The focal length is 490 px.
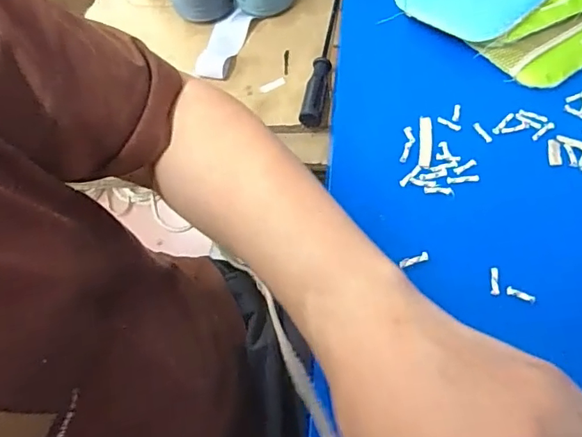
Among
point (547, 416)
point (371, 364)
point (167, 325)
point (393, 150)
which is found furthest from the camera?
point (393, 150)

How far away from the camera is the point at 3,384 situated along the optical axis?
23.4cm

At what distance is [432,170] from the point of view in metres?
0.453

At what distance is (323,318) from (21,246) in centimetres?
14.2

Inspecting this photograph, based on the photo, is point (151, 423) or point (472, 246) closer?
point (151, 423)

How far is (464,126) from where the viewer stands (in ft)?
1.543

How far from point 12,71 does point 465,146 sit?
372 mm

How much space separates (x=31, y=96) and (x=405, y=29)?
413mm

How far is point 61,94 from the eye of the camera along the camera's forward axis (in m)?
0.253

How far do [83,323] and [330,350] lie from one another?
0.446 feet

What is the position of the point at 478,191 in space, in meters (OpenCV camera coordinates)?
(0.173, -0.024, 0.438)

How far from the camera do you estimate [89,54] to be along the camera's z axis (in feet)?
0.874

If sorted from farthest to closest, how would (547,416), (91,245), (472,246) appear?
(472,246) > (91,245) > (547,416)

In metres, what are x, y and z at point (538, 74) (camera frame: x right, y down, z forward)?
(0.259, -0.150, 0.478)

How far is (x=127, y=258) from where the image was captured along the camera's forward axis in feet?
1.157

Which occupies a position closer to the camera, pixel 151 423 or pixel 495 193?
pixel 151 423

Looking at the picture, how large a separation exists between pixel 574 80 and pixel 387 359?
0.427 metres

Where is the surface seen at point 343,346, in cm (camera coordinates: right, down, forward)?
(2.3, 5.3, 21.1)

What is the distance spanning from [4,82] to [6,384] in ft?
0.433

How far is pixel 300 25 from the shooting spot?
1.972 ft

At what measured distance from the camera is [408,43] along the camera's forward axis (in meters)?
0.525

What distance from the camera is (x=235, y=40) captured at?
0.599 meters
